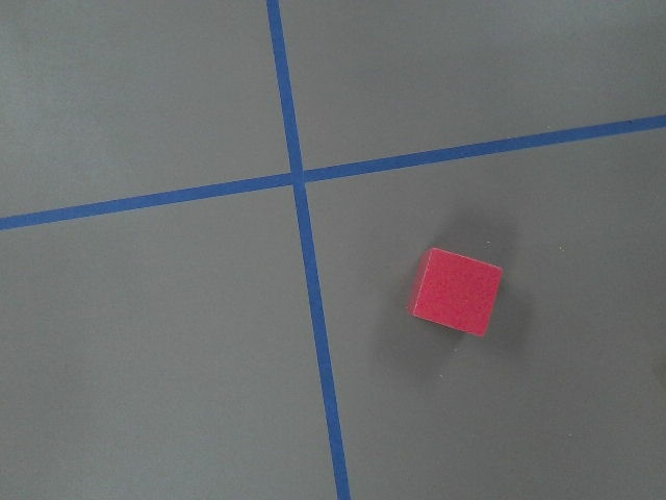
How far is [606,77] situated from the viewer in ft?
1.272

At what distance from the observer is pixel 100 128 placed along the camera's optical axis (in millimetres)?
403

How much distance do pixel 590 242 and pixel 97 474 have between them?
436mm

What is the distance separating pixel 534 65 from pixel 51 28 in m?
0.406

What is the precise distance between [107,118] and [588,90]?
39.5 centimetres

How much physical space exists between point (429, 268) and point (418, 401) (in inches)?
4.54

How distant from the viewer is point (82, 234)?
39.9cm

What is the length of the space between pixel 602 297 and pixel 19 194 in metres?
0.482

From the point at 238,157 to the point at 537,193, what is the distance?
0.796 feet

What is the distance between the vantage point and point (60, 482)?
0.389 metres

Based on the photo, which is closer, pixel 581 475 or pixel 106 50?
pixel 581 475

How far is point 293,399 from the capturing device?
0.385 metres

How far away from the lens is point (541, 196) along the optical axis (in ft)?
1.263

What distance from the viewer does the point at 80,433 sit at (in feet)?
1.281

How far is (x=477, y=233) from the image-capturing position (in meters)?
0.386

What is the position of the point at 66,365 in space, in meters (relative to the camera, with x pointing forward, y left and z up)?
(0.394, 0.218, -0.092)

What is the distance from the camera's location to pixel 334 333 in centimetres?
38.6

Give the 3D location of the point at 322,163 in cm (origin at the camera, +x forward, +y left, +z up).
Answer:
(39.4, 0.9, 7.3)

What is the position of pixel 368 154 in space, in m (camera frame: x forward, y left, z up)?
(0.393, -0.029, 0.079)
